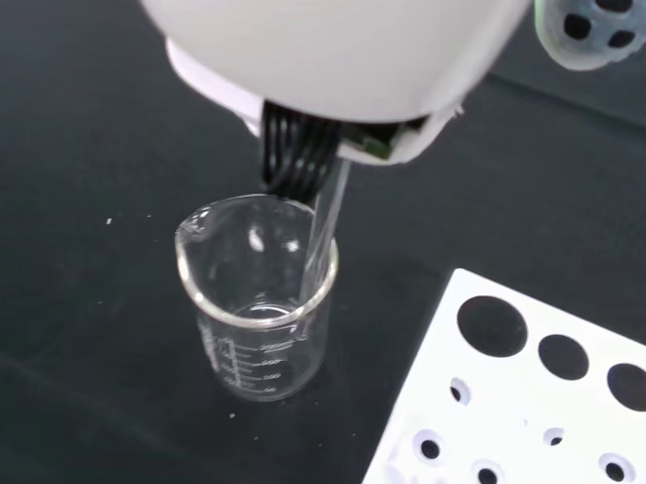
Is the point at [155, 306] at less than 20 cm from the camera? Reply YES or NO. NO
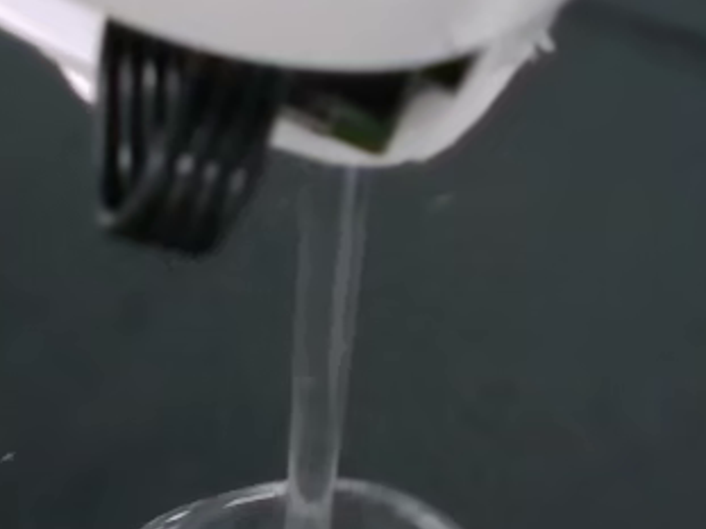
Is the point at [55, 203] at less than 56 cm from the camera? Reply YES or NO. YES
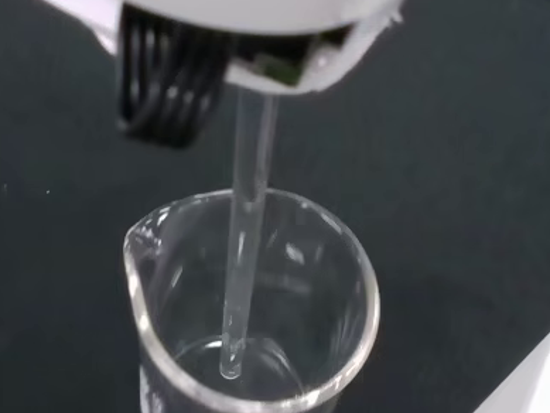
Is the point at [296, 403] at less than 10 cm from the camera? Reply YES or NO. NO
